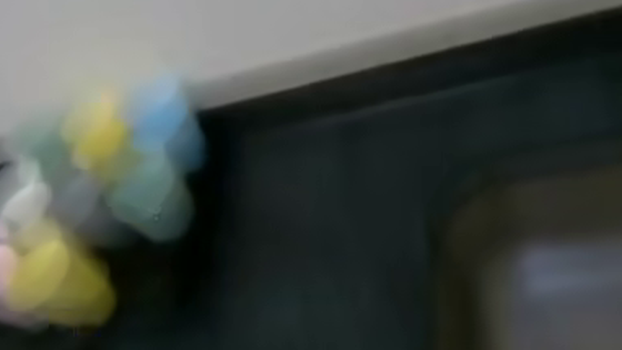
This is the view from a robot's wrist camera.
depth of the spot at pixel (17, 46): 26.2 inches
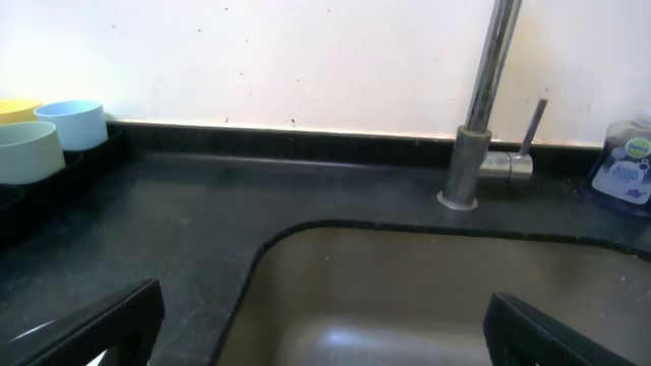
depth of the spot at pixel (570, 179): 18.1 inches
